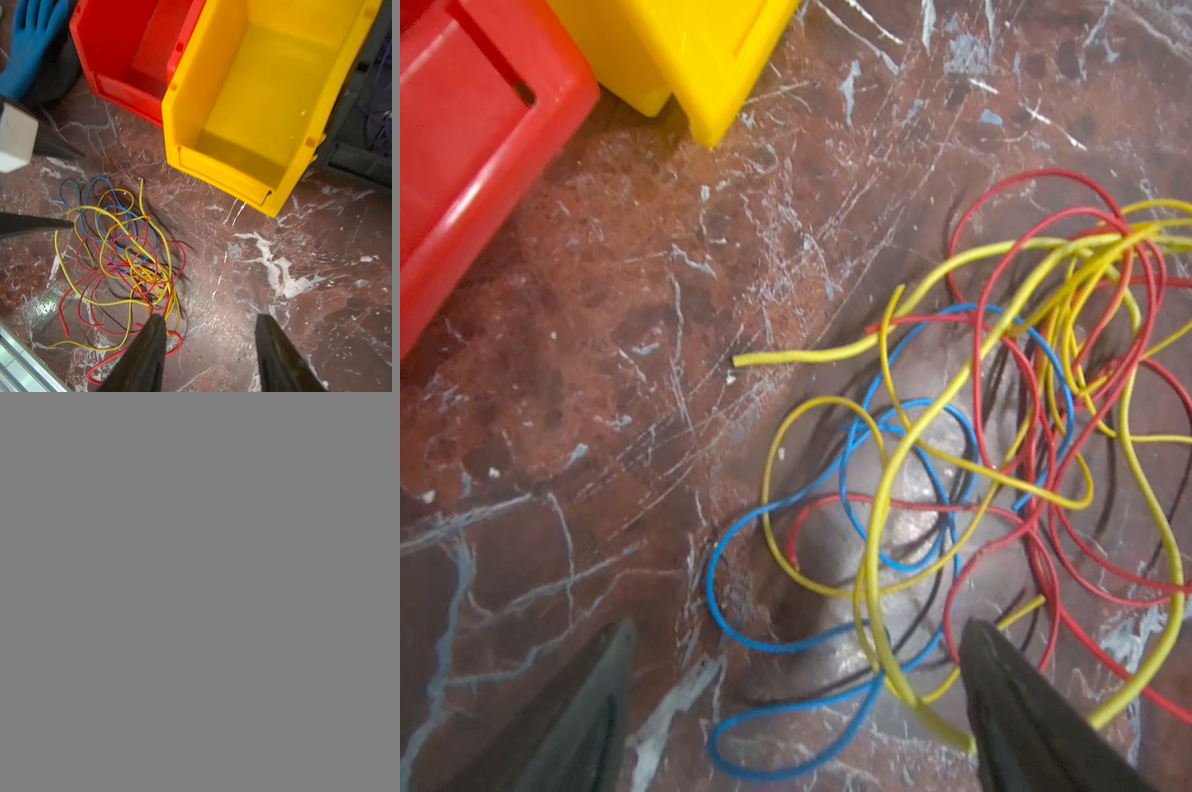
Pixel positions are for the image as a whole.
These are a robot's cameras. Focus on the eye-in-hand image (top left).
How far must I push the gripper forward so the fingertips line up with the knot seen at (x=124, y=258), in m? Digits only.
0.147
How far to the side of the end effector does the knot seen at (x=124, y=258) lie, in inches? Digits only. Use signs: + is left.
+4.2
